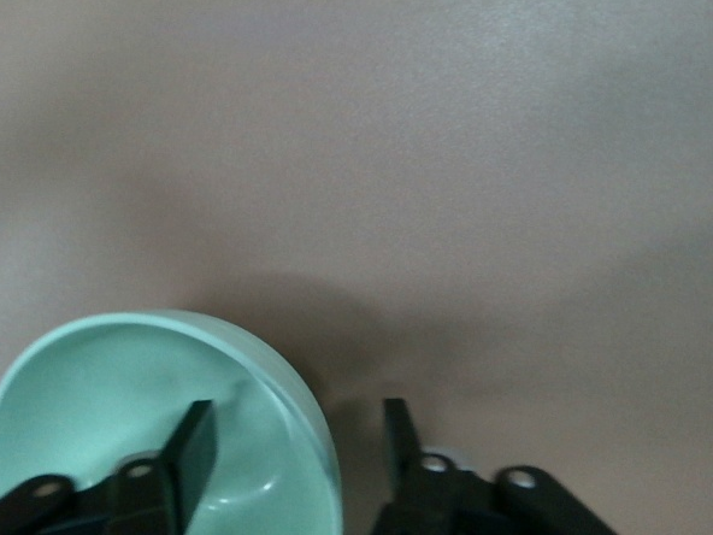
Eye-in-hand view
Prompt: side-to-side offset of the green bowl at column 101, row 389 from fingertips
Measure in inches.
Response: 2.9 in to the left.

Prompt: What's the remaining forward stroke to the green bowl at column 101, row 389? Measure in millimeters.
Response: About 10 mm.

